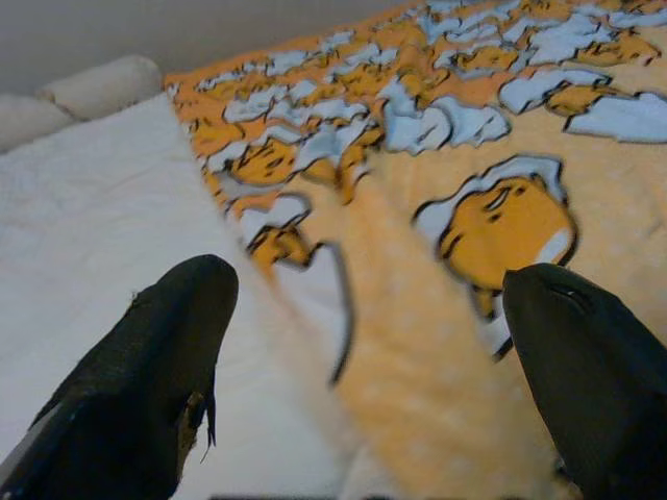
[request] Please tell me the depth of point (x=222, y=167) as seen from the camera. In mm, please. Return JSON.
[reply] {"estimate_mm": 635}
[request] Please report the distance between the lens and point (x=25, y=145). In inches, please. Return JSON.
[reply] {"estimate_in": 40}
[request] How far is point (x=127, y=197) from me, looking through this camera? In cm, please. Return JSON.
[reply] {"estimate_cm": 64}
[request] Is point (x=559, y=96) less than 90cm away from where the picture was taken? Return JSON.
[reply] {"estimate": true}
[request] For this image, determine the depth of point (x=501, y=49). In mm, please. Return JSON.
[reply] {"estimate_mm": 752}
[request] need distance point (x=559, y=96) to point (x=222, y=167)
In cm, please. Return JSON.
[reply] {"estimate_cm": 47}
